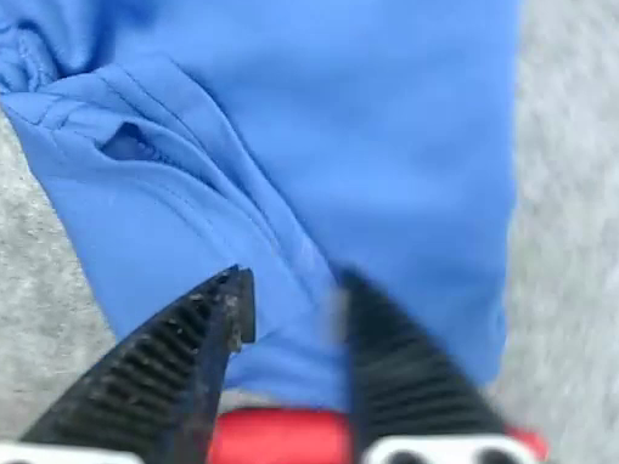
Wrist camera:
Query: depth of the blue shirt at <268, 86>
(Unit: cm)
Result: Approximately 18 cm.
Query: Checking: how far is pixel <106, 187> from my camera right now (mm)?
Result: Approximately 175 mm.
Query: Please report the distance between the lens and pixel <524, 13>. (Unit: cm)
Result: Approximately 17 cm.
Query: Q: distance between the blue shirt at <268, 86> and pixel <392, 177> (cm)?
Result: Approximately 5 cm.
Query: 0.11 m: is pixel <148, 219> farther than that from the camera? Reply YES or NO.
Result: YES.
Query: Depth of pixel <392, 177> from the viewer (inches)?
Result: Approximately 8 in.
